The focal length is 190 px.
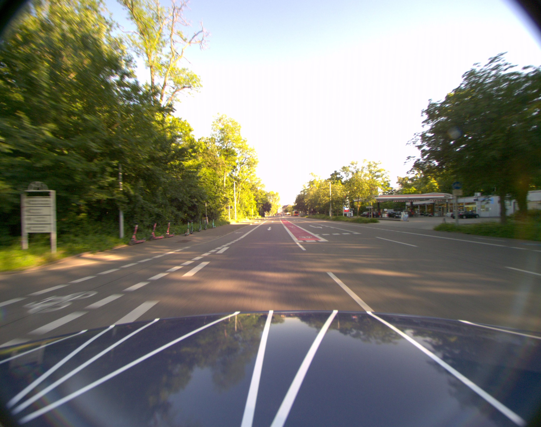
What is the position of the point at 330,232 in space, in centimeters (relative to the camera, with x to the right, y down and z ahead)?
(466, 134, 1508)

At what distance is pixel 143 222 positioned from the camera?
11.9 metres

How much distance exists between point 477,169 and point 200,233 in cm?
2040

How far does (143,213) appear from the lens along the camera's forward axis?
12.4 meters

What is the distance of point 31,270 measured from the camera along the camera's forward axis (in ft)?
20.1

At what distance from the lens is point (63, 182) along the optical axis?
25.3 feet

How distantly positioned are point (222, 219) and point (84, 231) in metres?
23.1

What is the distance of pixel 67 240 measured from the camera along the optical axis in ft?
27.4

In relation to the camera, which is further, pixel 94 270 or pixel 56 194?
pixel 56 194

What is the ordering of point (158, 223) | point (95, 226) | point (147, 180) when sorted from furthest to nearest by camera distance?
point (158, 223), point (147, 180), point (95, 226)

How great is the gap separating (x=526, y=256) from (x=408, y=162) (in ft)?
27.2

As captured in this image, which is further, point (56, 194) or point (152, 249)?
point (152, 249)

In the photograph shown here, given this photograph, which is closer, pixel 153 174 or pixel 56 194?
pixel 56 194

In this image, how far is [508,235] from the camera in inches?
398

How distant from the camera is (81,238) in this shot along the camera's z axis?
890 centimetres

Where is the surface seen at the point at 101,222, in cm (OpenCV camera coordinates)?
(-1111, 45, 1241)

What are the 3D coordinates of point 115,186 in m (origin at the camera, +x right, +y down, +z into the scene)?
(-8.11, -1.54, 9.91)

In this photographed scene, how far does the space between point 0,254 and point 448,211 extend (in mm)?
63333

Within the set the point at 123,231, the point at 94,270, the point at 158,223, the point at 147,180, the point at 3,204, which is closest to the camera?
the point at 94,270

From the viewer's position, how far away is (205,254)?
8342mm

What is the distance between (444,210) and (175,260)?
193 feet

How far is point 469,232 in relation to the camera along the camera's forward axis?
40.0 feet

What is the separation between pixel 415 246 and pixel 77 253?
47.1 feet
